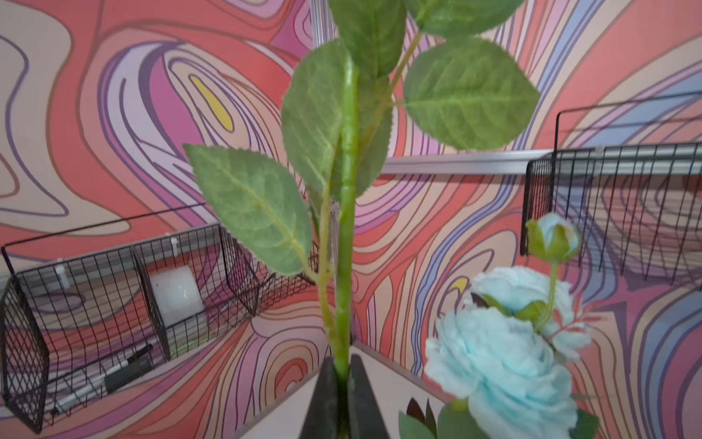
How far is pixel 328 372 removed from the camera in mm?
82

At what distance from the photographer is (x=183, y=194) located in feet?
1.431

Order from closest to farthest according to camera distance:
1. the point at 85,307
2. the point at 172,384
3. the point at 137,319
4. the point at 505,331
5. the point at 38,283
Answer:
the point at 505,331 < the point at 38,283 < the point at 85,307 < the point at 137,319 < the point at 172,384

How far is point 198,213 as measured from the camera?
45.3 centimetres

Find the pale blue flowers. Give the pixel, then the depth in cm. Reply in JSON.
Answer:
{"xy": [502, 367], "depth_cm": 13.1}

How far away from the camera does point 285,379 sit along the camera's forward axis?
0.640 m

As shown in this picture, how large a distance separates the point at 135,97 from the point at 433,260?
0.584 metres

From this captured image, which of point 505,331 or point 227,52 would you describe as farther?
point 227,52

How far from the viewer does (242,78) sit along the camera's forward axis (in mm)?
492

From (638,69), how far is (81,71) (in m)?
0.703

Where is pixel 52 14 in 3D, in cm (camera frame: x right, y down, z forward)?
(-38.0, -24.5, 31.3)

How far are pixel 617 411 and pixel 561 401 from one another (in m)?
0.421

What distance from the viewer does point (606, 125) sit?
1.149ft

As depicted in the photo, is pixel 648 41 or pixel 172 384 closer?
pixel 648 41

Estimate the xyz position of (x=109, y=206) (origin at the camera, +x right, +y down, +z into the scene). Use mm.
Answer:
(-358, -19, 368)

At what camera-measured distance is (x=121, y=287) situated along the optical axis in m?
0.373

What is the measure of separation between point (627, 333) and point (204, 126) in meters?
0.706

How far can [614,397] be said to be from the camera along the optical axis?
39.4 cm
